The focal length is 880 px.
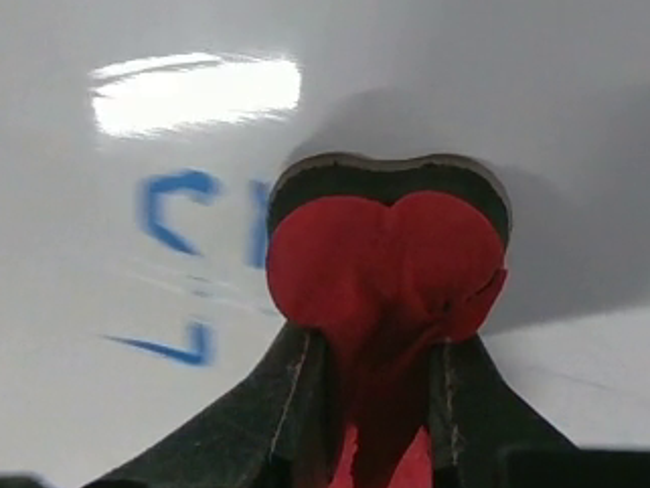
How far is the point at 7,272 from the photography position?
0.16 meters

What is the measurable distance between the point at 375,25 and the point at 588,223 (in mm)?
47

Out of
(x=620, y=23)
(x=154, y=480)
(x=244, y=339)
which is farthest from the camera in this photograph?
(x=244, y=339)

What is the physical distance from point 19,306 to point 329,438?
0.238ft

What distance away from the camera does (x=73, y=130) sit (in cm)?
14.0

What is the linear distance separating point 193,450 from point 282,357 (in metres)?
0.03

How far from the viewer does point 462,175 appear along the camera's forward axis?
13.2 cm

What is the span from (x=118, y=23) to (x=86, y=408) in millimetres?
81

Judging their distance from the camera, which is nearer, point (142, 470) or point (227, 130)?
point (142, 470)

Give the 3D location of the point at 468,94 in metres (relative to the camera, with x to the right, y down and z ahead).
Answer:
(0.021, -0.022, 0.127)

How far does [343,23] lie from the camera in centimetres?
12.4

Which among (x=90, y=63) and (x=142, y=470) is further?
(x=90, y=63)

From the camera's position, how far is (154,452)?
0.09 metres

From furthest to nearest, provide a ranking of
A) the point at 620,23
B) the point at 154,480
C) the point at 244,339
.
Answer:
the point at 244,339, the point at 620,23, the point at 154,480

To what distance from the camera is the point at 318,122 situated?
0.13 m

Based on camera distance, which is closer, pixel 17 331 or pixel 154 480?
pixel 154 480

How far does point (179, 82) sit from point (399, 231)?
0.130 feet

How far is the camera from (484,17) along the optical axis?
12.0 cm

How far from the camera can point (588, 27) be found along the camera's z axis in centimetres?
11.9

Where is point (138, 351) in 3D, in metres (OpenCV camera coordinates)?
(-0.033, 0.019, 0.166)

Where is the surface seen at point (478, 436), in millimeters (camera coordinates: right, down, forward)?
(16, 19, 87)

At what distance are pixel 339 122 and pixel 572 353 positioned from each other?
6.0cm

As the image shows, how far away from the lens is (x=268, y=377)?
10.9cm
